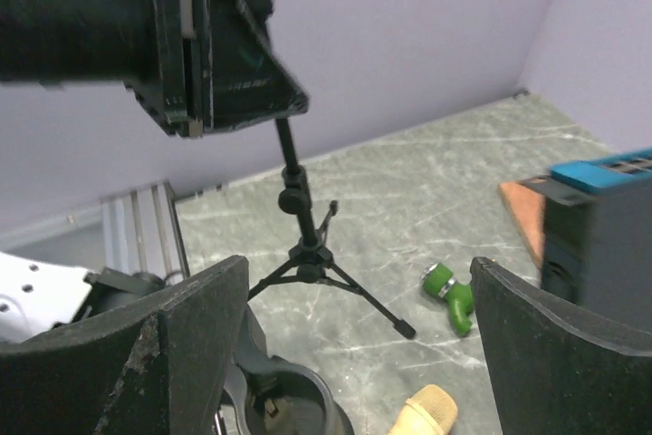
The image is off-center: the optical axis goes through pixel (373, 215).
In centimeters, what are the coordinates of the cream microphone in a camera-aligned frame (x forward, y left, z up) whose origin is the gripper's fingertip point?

[20.9, -5.7, -16.3]

